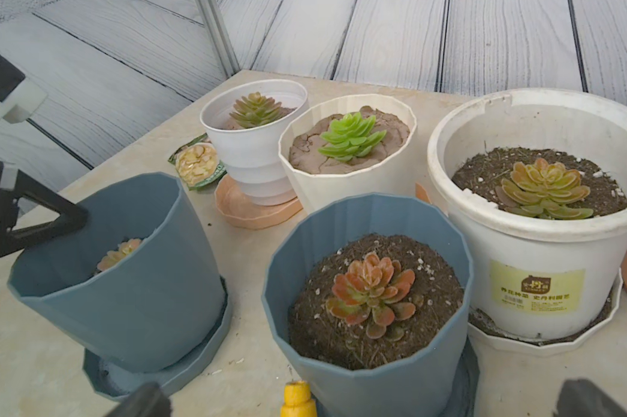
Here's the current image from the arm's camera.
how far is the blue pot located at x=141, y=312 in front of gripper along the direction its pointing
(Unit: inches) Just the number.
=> 6.4
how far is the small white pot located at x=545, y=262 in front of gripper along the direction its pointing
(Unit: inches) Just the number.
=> 5.8
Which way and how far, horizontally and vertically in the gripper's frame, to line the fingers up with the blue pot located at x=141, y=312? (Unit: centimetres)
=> 17.4 left, then 14.7 down
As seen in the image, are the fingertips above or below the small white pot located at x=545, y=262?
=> below
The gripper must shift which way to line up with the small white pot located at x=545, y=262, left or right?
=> right
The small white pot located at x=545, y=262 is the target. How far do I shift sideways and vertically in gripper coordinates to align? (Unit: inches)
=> 4.6 right, then 3.5 down
